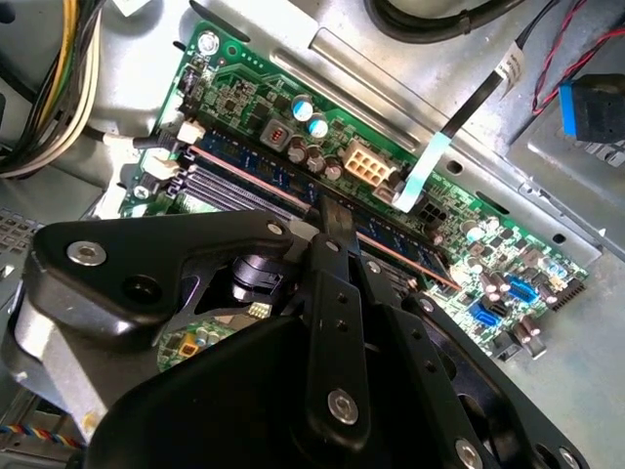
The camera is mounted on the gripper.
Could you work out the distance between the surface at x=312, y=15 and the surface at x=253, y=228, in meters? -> 0.10
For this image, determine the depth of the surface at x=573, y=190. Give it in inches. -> 6
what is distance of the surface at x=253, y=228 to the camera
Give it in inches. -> 4
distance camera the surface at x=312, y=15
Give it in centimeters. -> 16
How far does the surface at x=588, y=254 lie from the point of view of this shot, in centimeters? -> 23
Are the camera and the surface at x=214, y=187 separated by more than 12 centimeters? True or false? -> True
